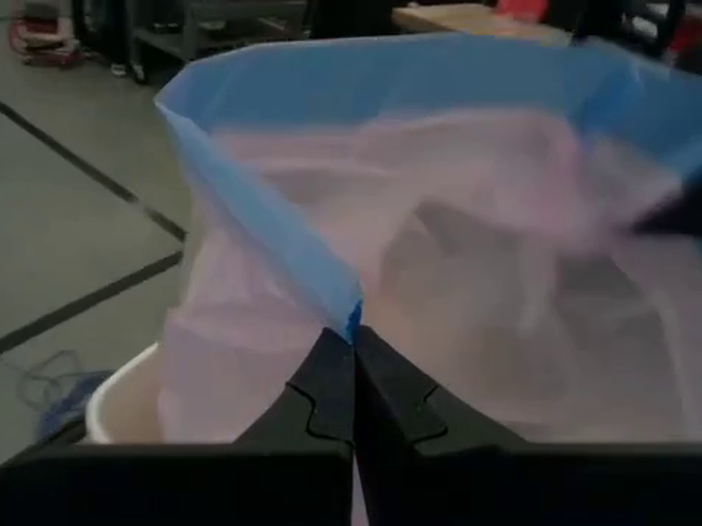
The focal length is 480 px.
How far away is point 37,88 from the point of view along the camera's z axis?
311.3cm

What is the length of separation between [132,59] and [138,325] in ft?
8.36

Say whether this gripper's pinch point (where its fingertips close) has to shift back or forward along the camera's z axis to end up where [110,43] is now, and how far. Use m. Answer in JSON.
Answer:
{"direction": "forward", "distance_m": 3.371}

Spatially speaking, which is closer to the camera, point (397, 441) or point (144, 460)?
point (144, 460)

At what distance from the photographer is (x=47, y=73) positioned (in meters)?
3.34

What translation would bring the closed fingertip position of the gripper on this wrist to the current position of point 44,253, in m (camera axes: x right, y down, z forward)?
(-1.337, -0.062, 1.837)

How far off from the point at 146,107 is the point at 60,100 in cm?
56.3

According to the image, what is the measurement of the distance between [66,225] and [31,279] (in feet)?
1.29

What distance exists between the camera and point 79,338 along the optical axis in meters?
1.66

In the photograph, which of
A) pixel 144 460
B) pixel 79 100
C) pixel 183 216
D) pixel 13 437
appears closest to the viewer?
pixel 144 460

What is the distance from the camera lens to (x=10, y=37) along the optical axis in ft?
11.19

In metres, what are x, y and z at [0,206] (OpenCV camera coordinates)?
(-1.661, -0.268, 2.095)

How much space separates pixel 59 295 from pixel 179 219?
0.73m

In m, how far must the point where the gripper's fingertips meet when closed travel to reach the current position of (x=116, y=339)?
1.84

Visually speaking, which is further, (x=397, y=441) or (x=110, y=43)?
(x=110, y=43)

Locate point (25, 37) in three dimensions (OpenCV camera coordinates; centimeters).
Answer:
(-243.7, -169.7, 332.9)

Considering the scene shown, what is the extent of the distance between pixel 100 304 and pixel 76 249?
0.38m

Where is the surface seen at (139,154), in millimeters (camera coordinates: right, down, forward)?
(-1279, -659, 2762)

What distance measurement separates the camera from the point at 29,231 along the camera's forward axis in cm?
202.6

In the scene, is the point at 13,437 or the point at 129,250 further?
the point at 129,250

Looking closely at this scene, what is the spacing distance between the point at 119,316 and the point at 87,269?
323mm

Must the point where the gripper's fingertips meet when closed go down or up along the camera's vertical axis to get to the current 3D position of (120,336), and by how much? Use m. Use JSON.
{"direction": "down", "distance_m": 0.260}

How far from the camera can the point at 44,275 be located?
6.075 feet

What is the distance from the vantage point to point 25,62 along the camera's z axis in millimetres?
3392

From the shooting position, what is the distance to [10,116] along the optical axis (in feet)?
9.05

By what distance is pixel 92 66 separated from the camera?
3634 millimetres

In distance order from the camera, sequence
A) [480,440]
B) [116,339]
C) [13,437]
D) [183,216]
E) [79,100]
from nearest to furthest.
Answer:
[480,440], [13,437], [116,339], [183,216], [79,100]
